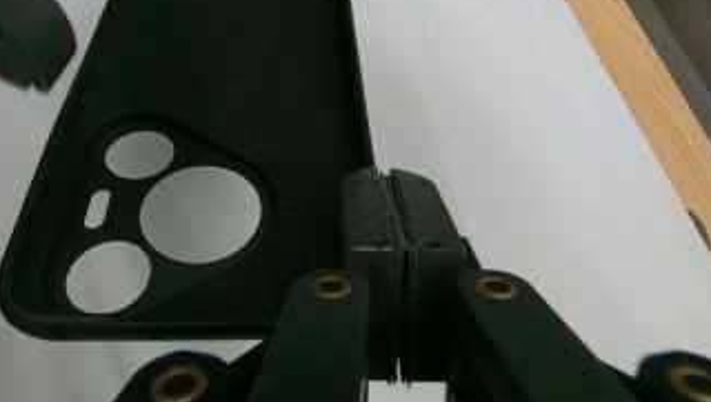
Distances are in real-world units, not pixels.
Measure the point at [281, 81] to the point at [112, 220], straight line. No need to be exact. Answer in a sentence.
The actual distance between the point at [281, 81] and the point at [112, 220] is close to 2 inches.
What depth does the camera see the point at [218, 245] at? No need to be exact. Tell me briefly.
The depth of the point at [218, 245] is 10 inches.
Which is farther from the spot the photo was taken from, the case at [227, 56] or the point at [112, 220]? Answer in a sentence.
Depth comparison of the case at [227, 56] and the point at [112, 220]: the farther is the case at [227, 56].
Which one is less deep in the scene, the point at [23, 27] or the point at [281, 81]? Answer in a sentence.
Out of the point at [23, 27] and the point at [281, 81], closest to the camera is the point at [23, 27].
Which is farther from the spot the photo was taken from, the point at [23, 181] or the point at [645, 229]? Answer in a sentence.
Between the point at [645, 229] and the point at [23, 181], the one that lies farther from the camera is the point at [645, 229].
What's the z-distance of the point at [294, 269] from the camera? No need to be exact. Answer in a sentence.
The point at [294, 269] lies at roughly 4 inches from the camera.
